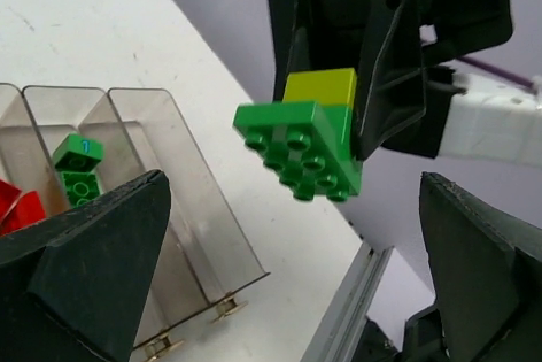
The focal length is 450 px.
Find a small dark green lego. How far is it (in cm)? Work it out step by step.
Position in the image: (78, 154)
Edges: (77, 133), (77, 171)
Size in the image = 171 − 133 = 38 px
Physical size ≈ 3.6 cm
Distance = focal length × physical size / size in the image = 450 × 3.6 / 38 = 42.6 cm
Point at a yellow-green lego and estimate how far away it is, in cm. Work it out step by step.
Position in the image: (331, 86)
Edges: (286, 82), (355, 88)
Size in the image = √((355 − 286)² + (88 − 82)²) = 69 px
Physical size ≈ 3.2 cm
Distance = focal length × physical size / size in the image = 450 × 3.2 / 69 = 20.9 cm
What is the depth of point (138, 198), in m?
0.124
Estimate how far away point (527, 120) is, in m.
0.320
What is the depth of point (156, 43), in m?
0.630
